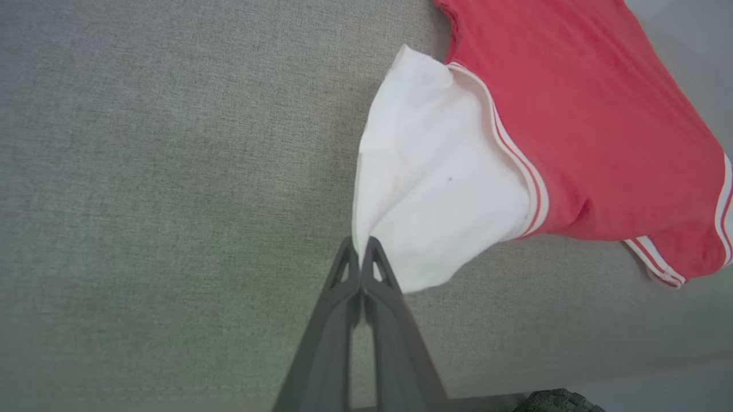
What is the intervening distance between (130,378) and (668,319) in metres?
0.396

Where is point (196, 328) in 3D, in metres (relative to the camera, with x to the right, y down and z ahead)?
(-0.089, 0.070, 0.143)

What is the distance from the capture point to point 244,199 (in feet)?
0.501

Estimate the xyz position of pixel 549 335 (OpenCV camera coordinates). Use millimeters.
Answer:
(130, 100, 196)

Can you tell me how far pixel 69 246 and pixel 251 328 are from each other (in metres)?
0.101

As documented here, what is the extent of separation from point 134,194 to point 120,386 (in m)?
0.099

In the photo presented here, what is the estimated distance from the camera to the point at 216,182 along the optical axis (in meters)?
0.151

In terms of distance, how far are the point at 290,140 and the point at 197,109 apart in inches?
2.13

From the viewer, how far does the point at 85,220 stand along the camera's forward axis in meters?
0.138

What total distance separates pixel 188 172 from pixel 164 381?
110mm

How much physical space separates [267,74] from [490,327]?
0.697ft

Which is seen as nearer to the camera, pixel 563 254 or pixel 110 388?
pixel 110 388

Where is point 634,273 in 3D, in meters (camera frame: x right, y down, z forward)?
(0.223, 0.066, 0.225)

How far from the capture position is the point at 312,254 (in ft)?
0.518

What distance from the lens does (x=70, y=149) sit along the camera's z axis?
14.1cm

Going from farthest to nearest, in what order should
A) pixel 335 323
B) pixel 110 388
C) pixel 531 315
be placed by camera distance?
pixel 531 315
pixel 110 388
pixel 335 323

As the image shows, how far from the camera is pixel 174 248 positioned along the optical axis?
0.144 meters

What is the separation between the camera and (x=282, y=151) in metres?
0.160

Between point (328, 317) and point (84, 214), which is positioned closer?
point (328, 317)

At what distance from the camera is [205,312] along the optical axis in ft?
0.474

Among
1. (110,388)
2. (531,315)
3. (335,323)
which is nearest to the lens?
(335,323)

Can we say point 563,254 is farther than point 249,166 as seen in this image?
Yes

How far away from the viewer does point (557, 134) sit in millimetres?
201
